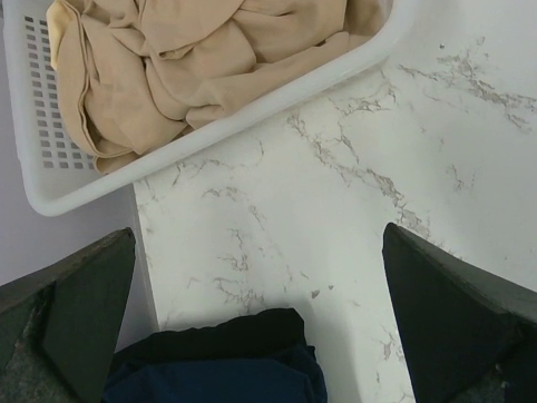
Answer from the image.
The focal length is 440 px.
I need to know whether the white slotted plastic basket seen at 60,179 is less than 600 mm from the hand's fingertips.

yes

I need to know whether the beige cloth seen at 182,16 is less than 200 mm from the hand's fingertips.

no

